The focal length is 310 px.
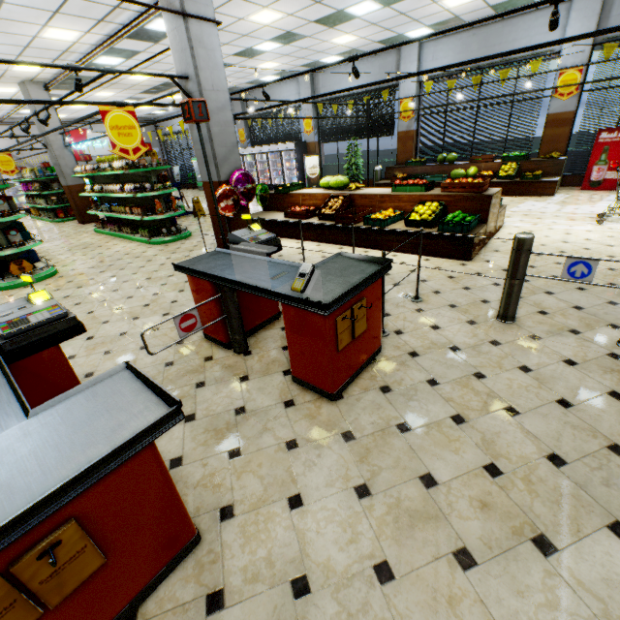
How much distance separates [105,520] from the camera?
52.6 inches

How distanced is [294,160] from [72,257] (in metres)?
11.2

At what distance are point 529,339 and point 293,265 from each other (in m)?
2.61

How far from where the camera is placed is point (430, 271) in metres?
5.14

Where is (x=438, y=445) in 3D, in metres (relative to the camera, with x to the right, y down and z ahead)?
(0.94, 0.99, 2.27)

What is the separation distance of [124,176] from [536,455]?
1130 cm

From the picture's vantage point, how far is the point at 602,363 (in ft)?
9.37

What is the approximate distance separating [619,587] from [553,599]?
33 cm

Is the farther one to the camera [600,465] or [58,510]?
[600,465]

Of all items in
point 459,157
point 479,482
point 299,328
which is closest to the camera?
point 479,482

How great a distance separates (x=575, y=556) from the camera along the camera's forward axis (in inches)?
63.7

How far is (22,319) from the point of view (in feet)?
7.25

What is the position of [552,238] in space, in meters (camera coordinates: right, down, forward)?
(4.71, -1.38, 6.01)

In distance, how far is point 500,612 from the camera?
1.46 m

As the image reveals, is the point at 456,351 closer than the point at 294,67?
Yes

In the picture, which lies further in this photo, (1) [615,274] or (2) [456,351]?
(1) [615,274]

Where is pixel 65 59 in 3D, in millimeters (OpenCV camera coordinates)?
(-7323, -7498, 9281)

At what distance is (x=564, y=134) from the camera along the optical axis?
988 centimetres

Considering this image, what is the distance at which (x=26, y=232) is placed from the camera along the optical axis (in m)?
6.89

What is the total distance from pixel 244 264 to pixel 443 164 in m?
11.4

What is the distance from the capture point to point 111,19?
280 inches

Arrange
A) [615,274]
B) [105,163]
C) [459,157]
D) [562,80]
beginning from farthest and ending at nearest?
[459,157], [562,80], [105,163], [615,274]

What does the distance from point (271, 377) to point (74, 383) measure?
1.63m
